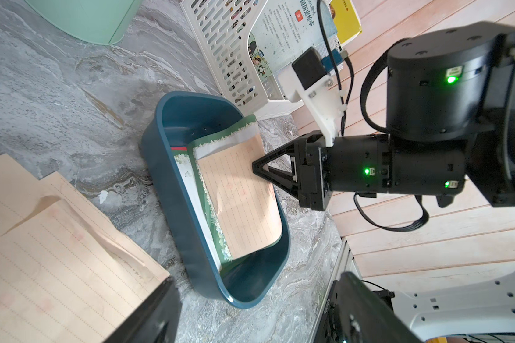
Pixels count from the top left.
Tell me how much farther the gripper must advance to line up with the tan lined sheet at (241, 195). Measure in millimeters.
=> 147 millimeters.
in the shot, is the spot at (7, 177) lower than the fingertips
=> No.
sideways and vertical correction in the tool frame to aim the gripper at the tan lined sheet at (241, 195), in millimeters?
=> Left by 23 millimeters and down by 56 millimeters.
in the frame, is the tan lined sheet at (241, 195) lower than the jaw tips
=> No.
